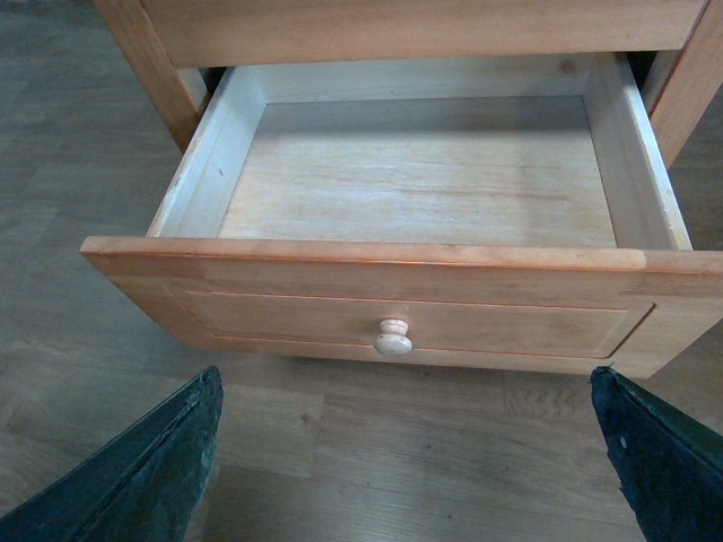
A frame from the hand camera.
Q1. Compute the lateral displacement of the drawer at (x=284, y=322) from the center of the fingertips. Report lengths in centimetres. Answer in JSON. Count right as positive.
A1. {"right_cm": -6.3}

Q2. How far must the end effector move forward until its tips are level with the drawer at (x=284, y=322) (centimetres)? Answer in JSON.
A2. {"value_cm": 18.0}

